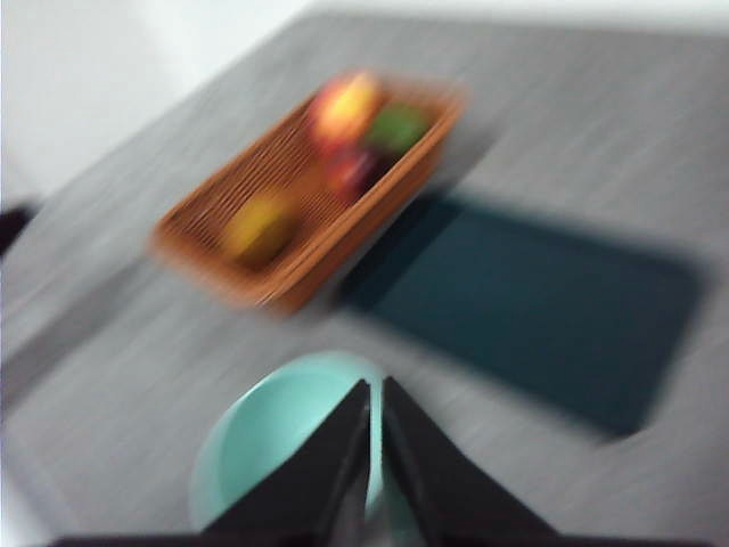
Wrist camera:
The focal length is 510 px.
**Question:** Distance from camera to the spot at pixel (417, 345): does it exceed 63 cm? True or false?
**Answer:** false

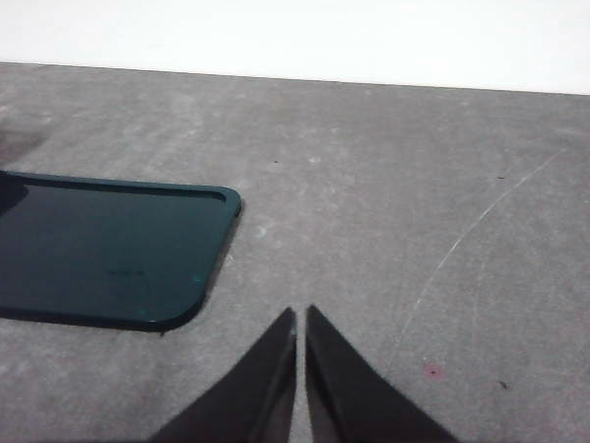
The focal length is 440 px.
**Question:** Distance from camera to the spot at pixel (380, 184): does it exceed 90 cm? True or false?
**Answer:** false

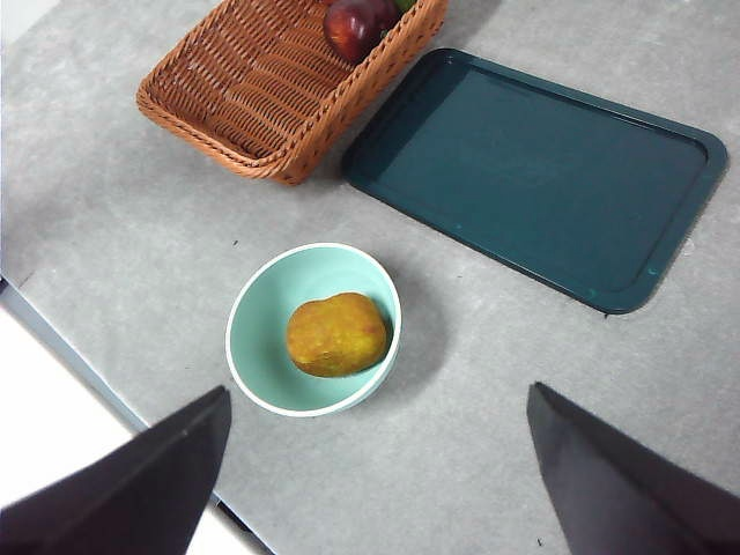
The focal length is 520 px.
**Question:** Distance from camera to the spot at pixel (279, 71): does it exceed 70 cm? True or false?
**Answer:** false

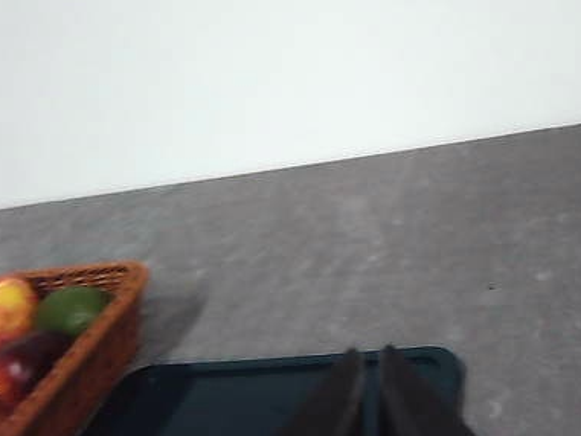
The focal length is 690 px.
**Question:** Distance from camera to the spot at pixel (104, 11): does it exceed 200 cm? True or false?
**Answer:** false

